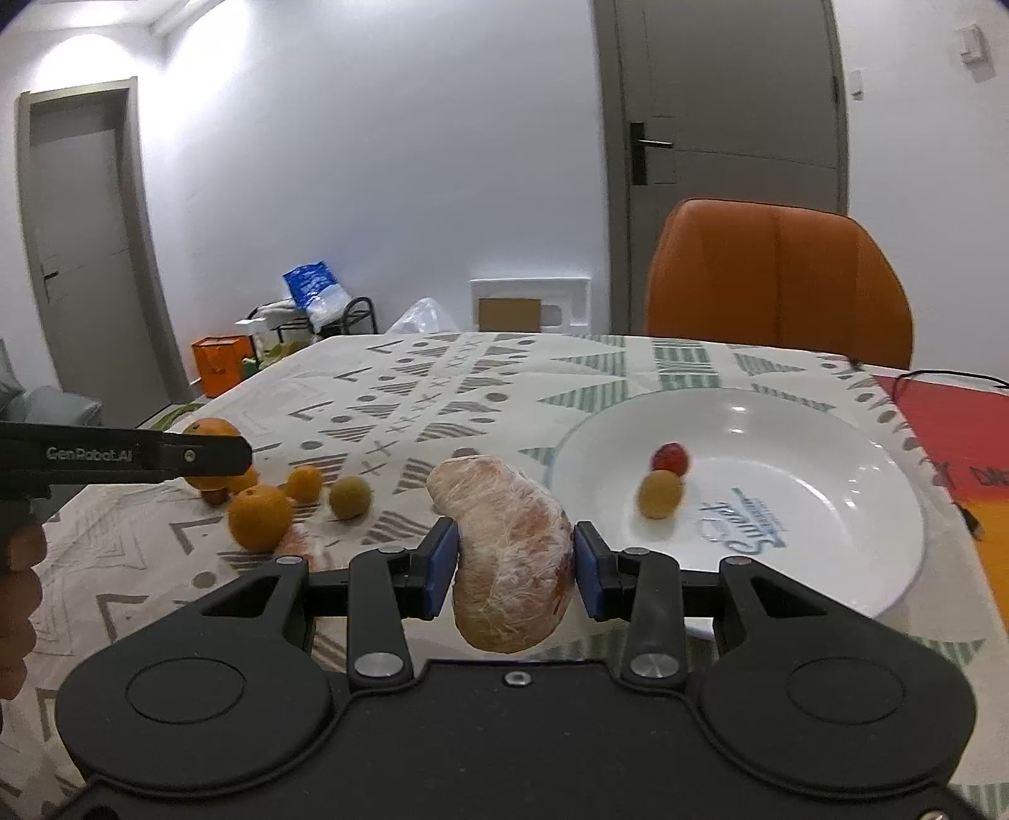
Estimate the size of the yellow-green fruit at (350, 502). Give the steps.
Actual size ≈ 2.5 cm
Edge pixels: (344, 477), (355, 517)
Size in pixels = √((355 − 344)² + (517 − 477)²) = 41 px
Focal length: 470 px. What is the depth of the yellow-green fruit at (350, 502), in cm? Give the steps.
Distance = focal length × actual size ÷ size in pixels = 470 × 2.5 ÷ 41 = 28.7 cm
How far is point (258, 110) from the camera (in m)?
1.616
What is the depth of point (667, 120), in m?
1.310
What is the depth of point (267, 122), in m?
1.641
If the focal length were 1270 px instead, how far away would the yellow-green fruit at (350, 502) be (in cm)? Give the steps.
Distance = focal length × actual size ÷ size in pixels = 1270 × 2.5 ÷ 41 = 77.4 cm
